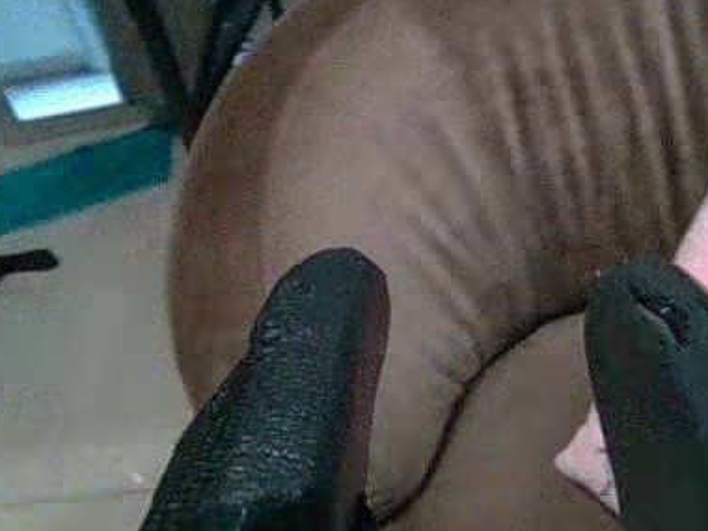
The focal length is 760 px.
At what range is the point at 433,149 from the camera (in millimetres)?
611

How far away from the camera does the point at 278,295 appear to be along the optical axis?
95 millimetres

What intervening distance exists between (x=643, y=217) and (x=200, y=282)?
39.3 cm

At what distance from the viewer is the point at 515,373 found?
26.77 inches

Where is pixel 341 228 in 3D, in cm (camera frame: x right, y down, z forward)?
(-0.8, -2.7, 55.3)

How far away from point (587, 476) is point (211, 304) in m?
0.284

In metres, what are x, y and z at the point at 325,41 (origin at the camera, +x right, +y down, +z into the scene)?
(-0.022, -0.178, 0.604)

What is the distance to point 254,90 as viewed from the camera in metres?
0.592

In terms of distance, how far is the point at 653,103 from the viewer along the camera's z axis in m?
0.632

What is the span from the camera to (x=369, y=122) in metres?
0.586

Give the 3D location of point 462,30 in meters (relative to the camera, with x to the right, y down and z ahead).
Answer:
(0.091, -0.195, 0.621)

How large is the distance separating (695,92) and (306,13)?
0.339 meters

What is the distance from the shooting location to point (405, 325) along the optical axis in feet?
1.909

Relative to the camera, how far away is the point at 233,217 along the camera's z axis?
535mm

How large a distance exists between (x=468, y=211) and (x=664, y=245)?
0.648 ft

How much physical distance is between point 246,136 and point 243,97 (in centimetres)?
4.5

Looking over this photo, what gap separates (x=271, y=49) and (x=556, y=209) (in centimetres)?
27.7

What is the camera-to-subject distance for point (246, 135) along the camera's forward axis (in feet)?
1.852
